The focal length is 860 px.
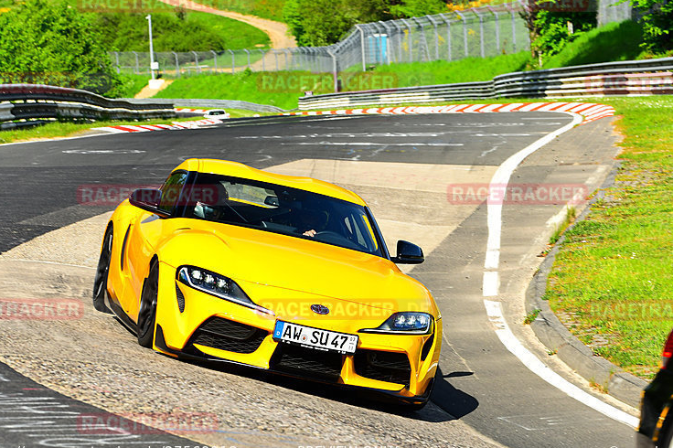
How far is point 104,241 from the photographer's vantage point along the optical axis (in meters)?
7.70

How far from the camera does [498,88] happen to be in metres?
41.1

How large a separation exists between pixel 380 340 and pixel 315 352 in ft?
1.48

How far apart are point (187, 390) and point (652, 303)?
16.8 feet

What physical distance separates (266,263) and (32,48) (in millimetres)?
52651

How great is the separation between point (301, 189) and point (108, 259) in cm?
179

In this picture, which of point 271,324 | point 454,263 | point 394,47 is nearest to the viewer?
point 271,324

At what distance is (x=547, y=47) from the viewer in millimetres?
46036

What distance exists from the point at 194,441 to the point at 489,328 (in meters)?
4.99

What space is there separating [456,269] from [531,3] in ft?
125

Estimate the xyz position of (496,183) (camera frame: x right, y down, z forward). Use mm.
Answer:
(2942, -746, 15787)

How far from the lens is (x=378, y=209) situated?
14.0m

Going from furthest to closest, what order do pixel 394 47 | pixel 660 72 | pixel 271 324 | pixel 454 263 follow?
pixel 394 47, pixel 660 72, pixel 454 263, pixel 271 324

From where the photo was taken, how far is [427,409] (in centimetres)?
616

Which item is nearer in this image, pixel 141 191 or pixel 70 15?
pixel 141 191

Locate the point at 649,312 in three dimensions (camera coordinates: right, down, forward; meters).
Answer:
(2.94, 0.83, 8.08)

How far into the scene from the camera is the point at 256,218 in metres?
6.76

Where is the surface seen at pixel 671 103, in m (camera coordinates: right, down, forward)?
(9.74, -3.49, 24.94)

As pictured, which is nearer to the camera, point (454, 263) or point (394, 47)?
point (454, 263)

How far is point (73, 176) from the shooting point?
609 inches

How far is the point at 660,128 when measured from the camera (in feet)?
64.1

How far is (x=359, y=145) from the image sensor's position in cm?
2125

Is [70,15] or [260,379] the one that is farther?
[70,15]
